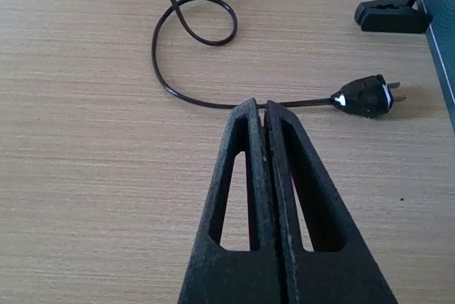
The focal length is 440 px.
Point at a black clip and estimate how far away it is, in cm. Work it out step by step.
Location: (388, 14)
Edge pixels: (355, 13), (428, 13)
Span in pixels = 428 - 355 = 73 px
Physical span: about 7.2 cm
Distance = focal length * physical span / span in pixels = 440 * 7.2 / 73 = 43.4 cm
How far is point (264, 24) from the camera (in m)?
0.427
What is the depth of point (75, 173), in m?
0.327
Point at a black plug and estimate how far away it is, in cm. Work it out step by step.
Location: (364, 99)
Edge pixels: (337, 108), (391, 90)
Span in pixels = sqrt((391 - 337)^2 + (108 - 90)^2) = 57 px
Physical span: about 4.7 cm
Distance = focal length * physical span / span in pixels = 440 * 4.7 / 57 = 36.3 cm
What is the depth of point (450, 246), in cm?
31.6
